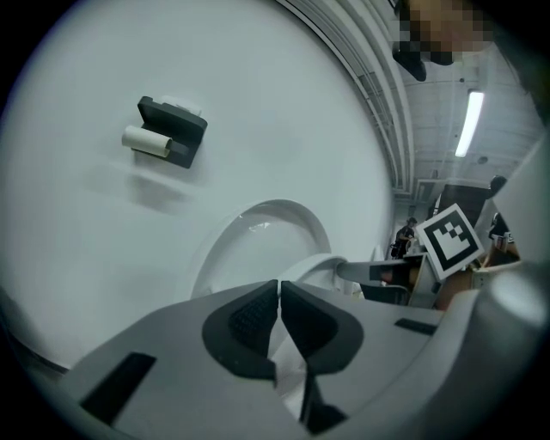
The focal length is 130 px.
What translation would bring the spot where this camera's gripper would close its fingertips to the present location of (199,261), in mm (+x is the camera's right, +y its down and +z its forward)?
(-94, -6, 18)

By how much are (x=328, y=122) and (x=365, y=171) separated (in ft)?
2.292

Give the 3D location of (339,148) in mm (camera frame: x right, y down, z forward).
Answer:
(385, -446, 709)

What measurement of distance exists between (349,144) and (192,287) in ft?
3.640

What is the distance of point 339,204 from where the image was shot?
0.771 meters

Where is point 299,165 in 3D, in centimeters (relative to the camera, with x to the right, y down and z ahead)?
(9.2, -22.6, 51.5)

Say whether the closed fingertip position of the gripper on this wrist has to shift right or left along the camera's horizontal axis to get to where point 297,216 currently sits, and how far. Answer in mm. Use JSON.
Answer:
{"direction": "right", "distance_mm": 35}

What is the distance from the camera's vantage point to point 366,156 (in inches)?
41.90

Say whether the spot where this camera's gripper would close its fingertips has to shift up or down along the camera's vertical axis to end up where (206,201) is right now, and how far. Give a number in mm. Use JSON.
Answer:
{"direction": "up", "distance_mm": 102}

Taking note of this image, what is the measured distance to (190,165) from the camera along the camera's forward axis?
281 millimetres

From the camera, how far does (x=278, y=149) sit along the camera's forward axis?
443 millimetres

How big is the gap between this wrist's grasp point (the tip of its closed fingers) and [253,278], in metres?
0.114

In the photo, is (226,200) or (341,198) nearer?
(226,200)

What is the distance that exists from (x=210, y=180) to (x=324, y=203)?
21.46 inches

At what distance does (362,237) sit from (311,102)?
121.0 centimetres

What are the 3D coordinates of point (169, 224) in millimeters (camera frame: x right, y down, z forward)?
(-270, 13, 271)

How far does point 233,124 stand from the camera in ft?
1.084

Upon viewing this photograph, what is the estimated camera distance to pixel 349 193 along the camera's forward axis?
845 millimetres

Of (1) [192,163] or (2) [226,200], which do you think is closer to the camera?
(1) [192,163]

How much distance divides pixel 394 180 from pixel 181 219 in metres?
3.741

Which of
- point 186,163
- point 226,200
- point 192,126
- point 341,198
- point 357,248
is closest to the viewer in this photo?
point 192,126

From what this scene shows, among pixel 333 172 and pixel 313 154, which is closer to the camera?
pixel 313 154

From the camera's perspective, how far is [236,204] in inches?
14.84

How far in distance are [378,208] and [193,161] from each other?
2.013 metres

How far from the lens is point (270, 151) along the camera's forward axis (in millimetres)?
424

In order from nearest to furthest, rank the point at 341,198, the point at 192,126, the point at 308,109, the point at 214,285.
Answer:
the point at 214,285
the point at 192,126
the point at 308,109
the point at 341,198

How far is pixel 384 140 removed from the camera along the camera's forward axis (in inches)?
56.66
